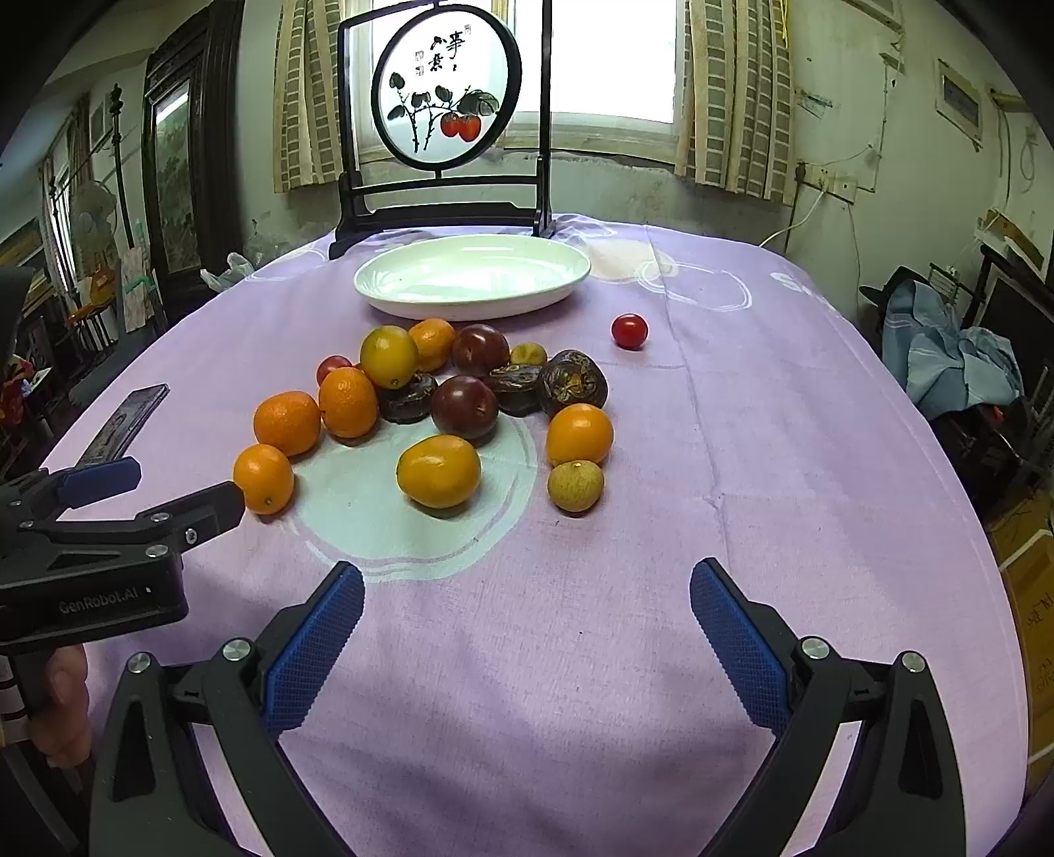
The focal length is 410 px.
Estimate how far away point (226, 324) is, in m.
0.388
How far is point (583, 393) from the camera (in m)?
0.235
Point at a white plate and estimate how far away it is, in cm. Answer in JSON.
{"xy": [459, 278], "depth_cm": 43.9}
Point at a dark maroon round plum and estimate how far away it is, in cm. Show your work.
Pixel: (462, 403)
Opposite edges: (431, 397), (497, 415)
Span in the image = √((497 - 431)² + (415 - 397)²) = 68 px
Real span ≈ 3.9 cm
Distance from the camera = focal length × real span / span in the image = 410 × 3.9 / 68 = 23.5 cm
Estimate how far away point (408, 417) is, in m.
0.252
